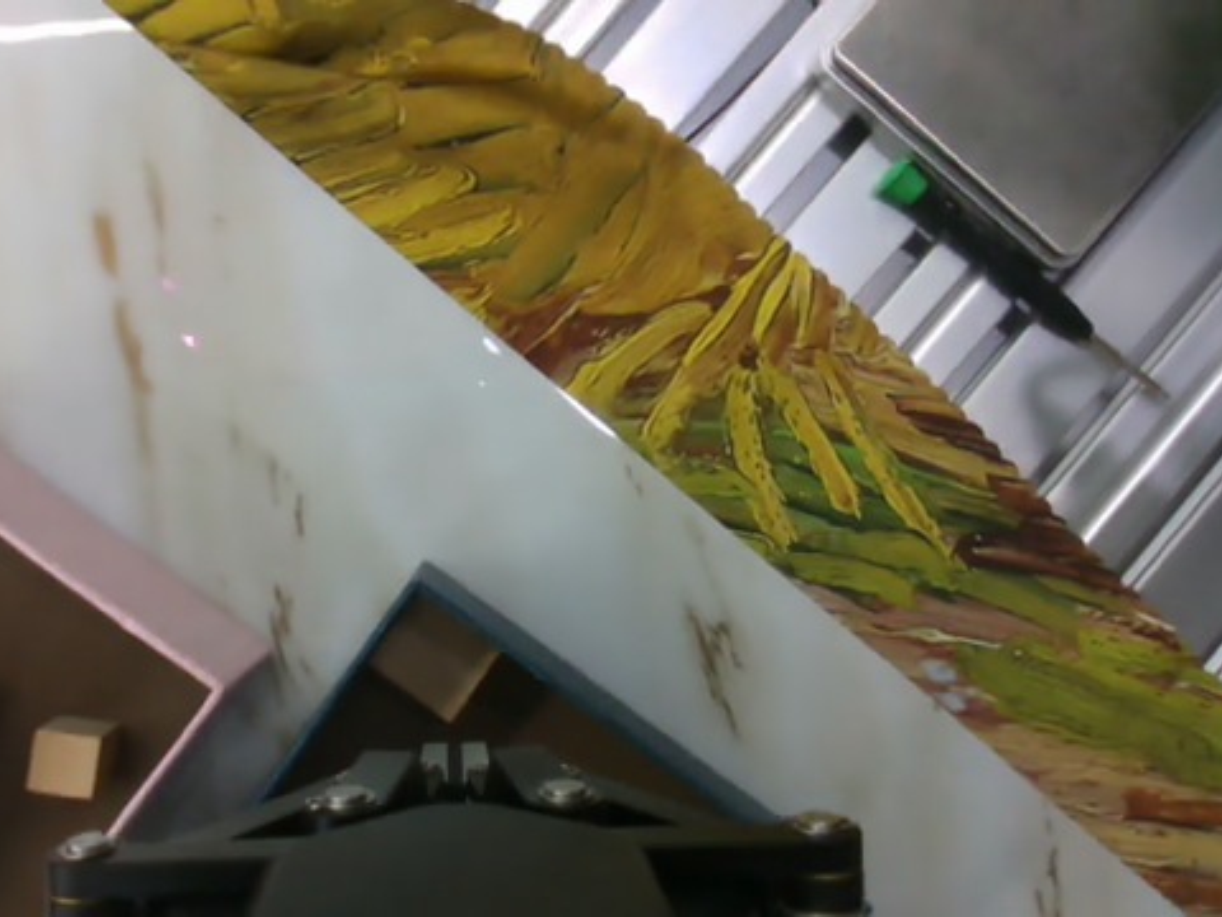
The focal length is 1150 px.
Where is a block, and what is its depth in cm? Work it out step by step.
Location: (75, 742)
Edges: (31, 751), (112, 763)
Span in pixels = √((112 - 31)² + (763 - 751)²) = 82 px
Actual span ≈ 2.4 cm
Distance from the camera = focal length × actual span / span in pixels = 1150 × 2.4 / 82 = 33.7 cm
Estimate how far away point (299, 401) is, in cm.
36.8
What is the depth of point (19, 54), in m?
0.368
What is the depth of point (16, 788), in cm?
36.3
